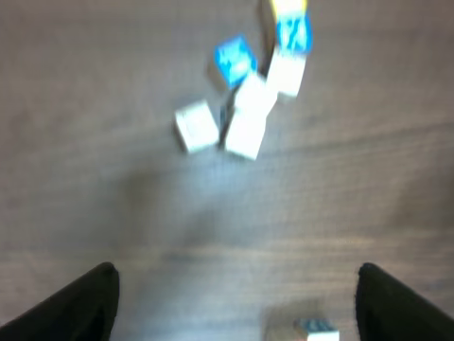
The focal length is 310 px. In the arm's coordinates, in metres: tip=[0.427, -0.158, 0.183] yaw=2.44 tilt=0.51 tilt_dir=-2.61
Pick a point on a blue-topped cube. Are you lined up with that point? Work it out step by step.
Blue-topped cube: pixel (235, 57)
Spot straight below the gripper: (193, 212)
Error right in the picture ~ 0.031 m
Error up in the picture ~ 0.134 m
Picture right, in the arm's axes = (cos(yaw), sin(yaw)) = (cos(2.44), sin(2.44)) = (-0.764, 0.645)
Picture up, in the arm's axes = (-sin(yaw), cos(yaw)) = (-0.645, -0.764)
Move = error right * picture right + error up * picture up = 0.031 * (-0.764, 0.645) + 0.134 * (-0.645, -0.764) = (-0.110, -0.082) m
Target = tip + move = (0.427, -0.158) + (-0.110, -0.082) = (0.317, -0.240) m
Length of the move = sqrt((-0.110)**2 + (-0.082)**2) = 0.137 m
Lined up (within 0.02 m)? 0.137 >= 0.02, so no
